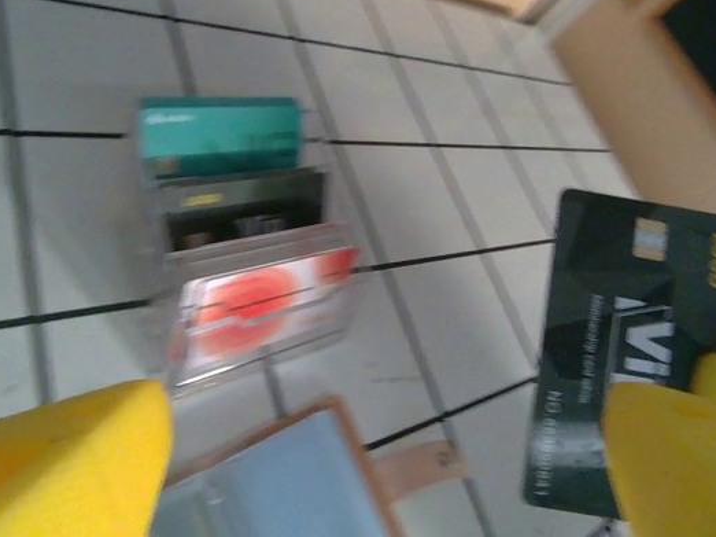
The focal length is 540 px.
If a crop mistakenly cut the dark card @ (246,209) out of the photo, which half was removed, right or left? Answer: Left
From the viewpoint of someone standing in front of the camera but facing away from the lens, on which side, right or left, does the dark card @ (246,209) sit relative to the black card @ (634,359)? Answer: Left
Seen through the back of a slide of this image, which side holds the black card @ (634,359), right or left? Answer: Left
